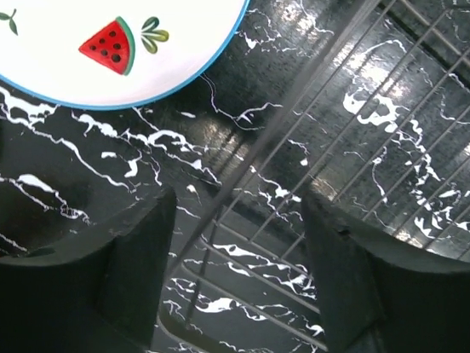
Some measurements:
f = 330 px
If I add a logo on one half, which half keeps it off the part of the white watermelon-print plate at [100, 26], left or right?
A. right
B. left
A. right
Suppose two copies of the white watermelon-print plate at [100, 26] slid sideways at the same speed in opposite directions. Which way, left or right, is the one that exits the photo last going?
A. left
B. right
B. right
